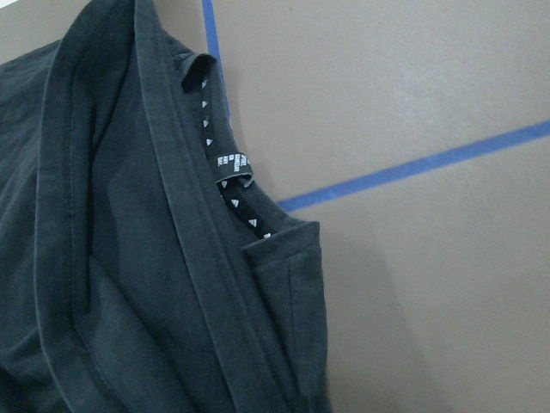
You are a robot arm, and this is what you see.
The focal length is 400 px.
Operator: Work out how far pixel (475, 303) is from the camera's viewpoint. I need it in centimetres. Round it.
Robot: It's 20 centimetres away.
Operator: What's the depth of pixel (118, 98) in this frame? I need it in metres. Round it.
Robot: Depth: 0.31 metres.
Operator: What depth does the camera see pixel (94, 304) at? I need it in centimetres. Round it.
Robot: It's 24 centimetres away.
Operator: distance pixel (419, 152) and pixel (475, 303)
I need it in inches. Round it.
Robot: About 4 inches apart.
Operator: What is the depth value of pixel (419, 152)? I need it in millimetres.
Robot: Roughly 246 millimetres from the viewpoint.
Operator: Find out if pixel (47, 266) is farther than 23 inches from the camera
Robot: no
